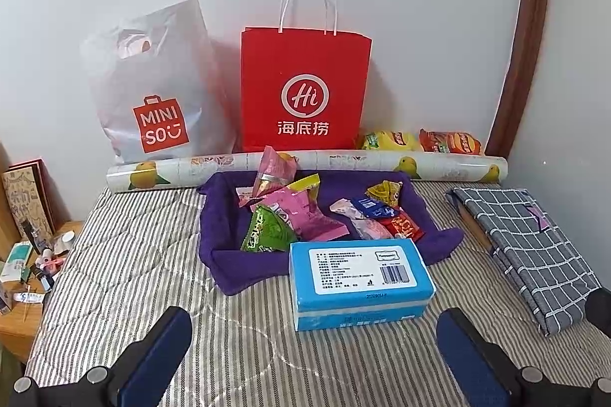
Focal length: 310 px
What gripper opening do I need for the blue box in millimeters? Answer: 100 mm
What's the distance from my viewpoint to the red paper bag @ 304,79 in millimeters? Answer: 492 mm
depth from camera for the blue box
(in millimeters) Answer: 318 mm
